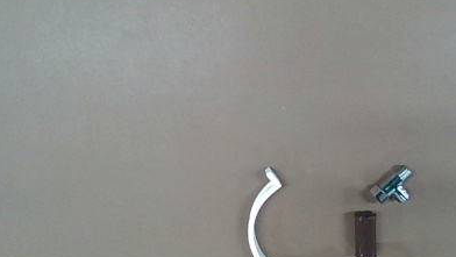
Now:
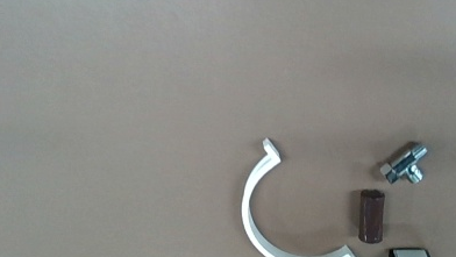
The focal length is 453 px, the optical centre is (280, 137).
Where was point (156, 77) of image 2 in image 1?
[170, 116]
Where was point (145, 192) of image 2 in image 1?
[160, 220]
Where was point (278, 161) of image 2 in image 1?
[279, 186]
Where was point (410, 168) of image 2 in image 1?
[397, 188]
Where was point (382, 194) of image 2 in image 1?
[373, 214]
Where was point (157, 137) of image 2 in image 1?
[171, 169]
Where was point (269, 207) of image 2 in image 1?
[272, 231]
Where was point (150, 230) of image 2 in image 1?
[164, 256]
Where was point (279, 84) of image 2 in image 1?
[278, 118]
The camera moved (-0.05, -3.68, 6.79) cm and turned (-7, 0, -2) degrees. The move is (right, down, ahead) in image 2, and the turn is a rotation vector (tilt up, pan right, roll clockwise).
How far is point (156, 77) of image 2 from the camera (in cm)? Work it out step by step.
Match in image 1: (170, 116)
Lens distortion: small
Corrected for the turn = (170, 116) rotated by (7, 0, 2) degrees = (170, 56)
Parallax in y = 56 - 77 = -21 px
Pixels from centre = 56 - 137 = -81 px
Depth = (focal length * move down - pixels from centre * move ahead) / parallax = (453 * (-3.68) - (-81) * 6.79) / (-21) = (-1667.04 - (-549.99)) / (-21) = -1117.05 / (-21) = 53.2 cm
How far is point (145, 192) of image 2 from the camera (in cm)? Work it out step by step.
Match in image 1: (160, 220)
Lens distortion: small
Corrected for the turn = (160, 220) rotated by (7, 0, 2) degrees = (160, 160)
Parallax in y = 160 - 192 = -32 px
Pixels from centre = 160 - 137 = 23 px
Depth = (focal length * move down - pixels from centre * move ahead) / parallax = (453 * (-3.68) - 23 * 6.79) / (-32) = (-1667.04 - 156.17) / (-32) = -1823.21 / (-32) = 57.0 cm
